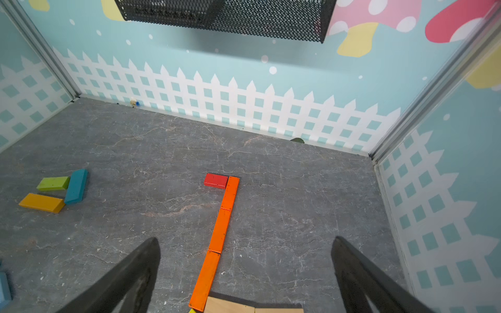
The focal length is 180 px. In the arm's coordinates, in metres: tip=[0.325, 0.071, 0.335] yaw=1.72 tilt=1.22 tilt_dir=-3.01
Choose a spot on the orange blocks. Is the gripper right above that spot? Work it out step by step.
Orange blocks: at (220, 230)
Where the gripper would land: (238, 306)
Error right in the picture ≈ -0.047 m
Error up in the picture ≈ 0.125 m
Picture right, in the arm's axes = (cos(yaw), sin(yaw)) = (cos(1.72), sin(1.72)) = (-0.149, 0.989)
Picture up, in the arm's axes = (-sin(yaw), cos(yaw)) = (-0.989, -0.149)
Move = error right × picture right + error up × picture up = -0.047 × (-0.149, 0.989) + 0.125 × (-0.989, -0.149) = (-0.117, -0.065) m
Target = tip + move = (0.325, 0.071) + (-0.117, -0.065) = (0.208, 0.006) m
Distance to move = √((-0.117)² + (-0.065)²) = 0.134 m
Lined up (within 0.02 m)? 0.134 ≥ 0.02, so no
